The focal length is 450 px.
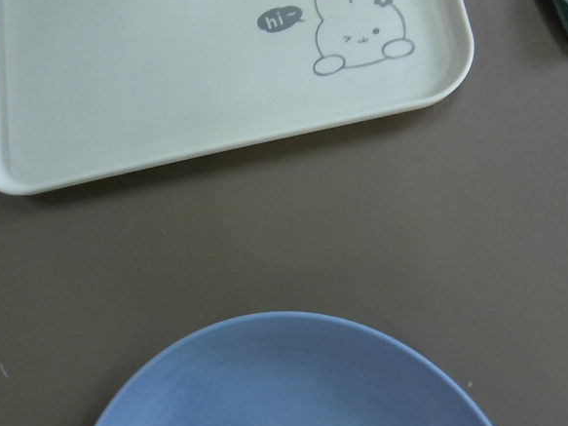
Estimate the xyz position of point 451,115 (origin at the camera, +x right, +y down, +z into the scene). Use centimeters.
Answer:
(9.5, -5.5, 25.5)

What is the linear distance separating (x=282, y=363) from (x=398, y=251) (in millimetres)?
86

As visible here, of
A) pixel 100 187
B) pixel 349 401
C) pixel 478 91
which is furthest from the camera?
pixel 100 187

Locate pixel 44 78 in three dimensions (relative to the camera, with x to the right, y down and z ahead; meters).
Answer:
(-0.158, -0.088, 0.296)

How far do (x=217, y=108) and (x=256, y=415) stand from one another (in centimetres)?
17.6

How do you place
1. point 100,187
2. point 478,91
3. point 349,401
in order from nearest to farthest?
point 349,401 < point 478,91 < point 100,187

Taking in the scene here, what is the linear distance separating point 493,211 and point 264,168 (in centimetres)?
12.9

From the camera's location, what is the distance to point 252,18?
28.3 cm

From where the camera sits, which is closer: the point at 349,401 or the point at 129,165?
the point at 349,401

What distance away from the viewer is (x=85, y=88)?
29.1 centimetres

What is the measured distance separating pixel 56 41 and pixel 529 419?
1.174 feet

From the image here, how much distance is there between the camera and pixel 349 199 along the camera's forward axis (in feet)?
0.837

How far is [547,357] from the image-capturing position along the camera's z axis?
0.741ft

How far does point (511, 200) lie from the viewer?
24.2 centimetres

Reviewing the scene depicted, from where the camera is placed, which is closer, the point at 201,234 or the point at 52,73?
the point at 201,234

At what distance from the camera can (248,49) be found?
0.916 ft

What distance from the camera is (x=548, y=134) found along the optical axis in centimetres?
24.5

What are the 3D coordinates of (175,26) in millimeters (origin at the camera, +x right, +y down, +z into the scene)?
(-69, -120, 289)

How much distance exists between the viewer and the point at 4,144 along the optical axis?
0.952ft

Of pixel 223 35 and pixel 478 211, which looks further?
pixel 223 35

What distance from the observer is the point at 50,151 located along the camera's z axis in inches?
11.24

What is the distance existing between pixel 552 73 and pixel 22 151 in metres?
0.322

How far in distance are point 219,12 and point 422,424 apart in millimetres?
264
